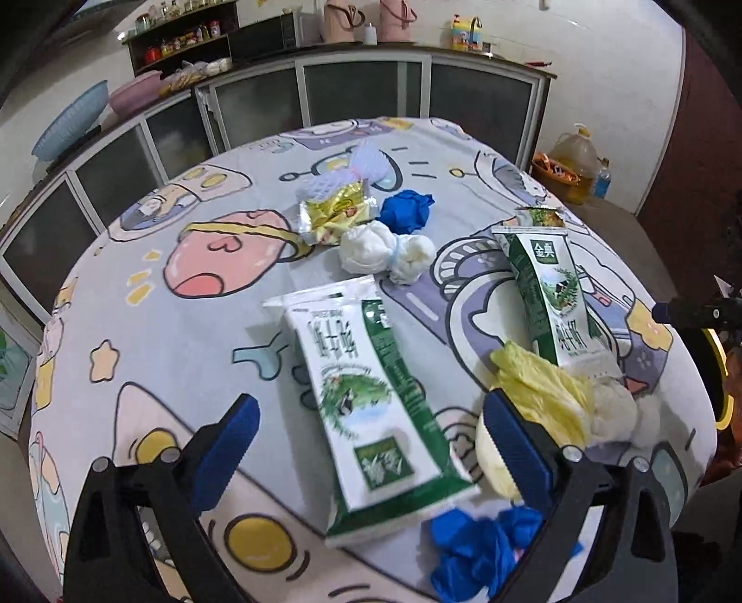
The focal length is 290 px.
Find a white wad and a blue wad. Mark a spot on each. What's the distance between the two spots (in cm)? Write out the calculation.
White wad: pixel (385, 251), depth: about 22.4 cm
Blue wad: pixel (406, 211), depth: about 26.7 cm
Difference in the image plane: about 5.6 cm
Depth difference = 26.7 - 22.4 = 4.3 cm
Distance = sqrt(difference in the image plane^2 + depth difference^2) = sqrt(5.6^2 + 4.3^2) = 7.1 cm
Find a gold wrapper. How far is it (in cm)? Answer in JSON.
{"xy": [334, 214], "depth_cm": 25.4}
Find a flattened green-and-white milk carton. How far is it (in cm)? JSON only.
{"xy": [371, 399], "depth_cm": 16.5}
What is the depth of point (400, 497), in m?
0.124
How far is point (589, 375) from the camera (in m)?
0.164
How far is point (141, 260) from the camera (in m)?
0.278
